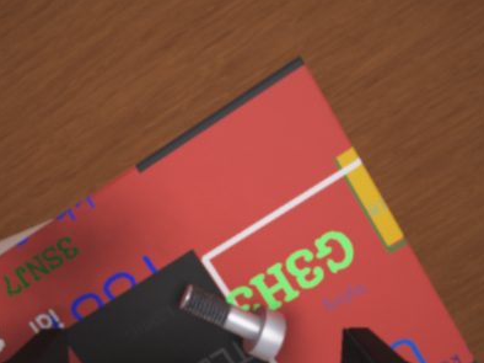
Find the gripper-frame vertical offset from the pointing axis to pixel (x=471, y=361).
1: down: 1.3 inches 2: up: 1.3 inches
1: down: 1.3 inches
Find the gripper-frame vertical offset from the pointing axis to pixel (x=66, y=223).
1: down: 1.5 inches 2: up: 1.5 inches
2: up: 1.5 inches
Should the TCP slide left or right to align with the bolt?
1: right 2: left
1: right
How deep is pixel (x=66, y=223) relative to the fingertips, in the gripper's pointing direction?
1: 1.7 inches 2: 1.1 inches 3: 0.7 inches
1: 1.7 inches
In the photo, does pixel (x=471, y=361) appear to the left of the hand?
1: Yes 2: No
2: No
